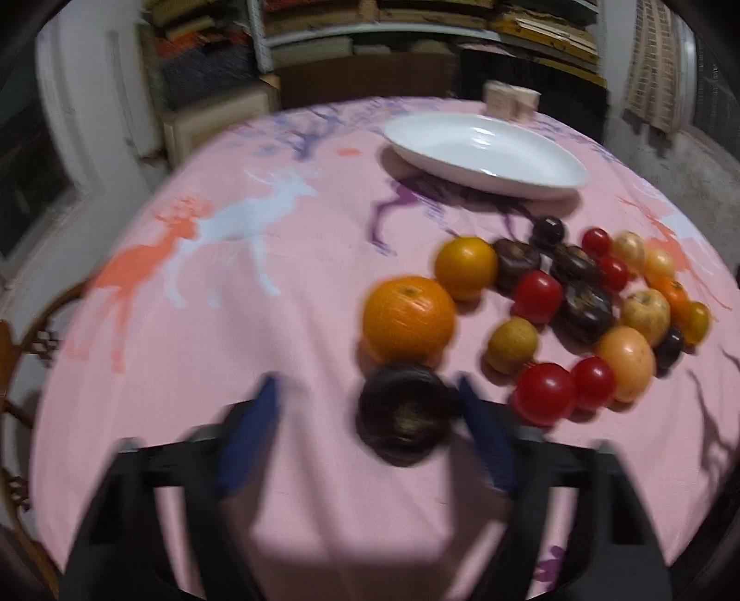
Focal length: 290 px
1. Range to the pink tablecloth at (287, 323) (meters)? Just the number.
0.158
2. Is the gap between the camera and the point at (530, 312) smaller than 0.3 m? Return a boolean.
true
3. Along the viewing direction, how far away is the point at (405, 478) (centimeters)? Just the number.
10.4
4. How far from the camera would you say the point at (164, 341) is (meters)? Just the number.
0.156
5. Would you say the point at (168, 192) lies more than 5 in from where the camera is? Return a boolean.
true
